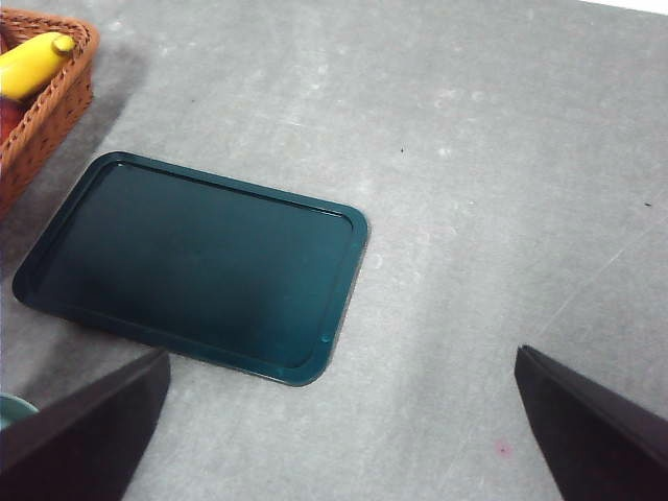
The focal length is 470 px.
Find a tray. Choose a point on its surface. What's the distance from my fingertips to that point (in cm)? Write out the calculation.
Where the fingertips would meet: pixel (346, 362), depth ≈ 12.3 cm
Tray: pixel (198, 261), depth ≈ 39.9 cm
Forward = object depth - fingertip depth = 39.9 - 12.3 = 27.6 cm
Right of the fingertips ≈ -12.3 cm
Down from the fingertips ≈ -1.9 cm
Straight-line distance = √(forward² + right² + down²) = √(27.6² + (-12.3)² + (-1.9)²) = 30.3 cm
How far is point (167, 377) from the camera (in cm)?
12.4
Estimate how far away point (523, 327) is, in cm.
37.3
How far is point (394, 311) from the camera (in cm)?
38.0
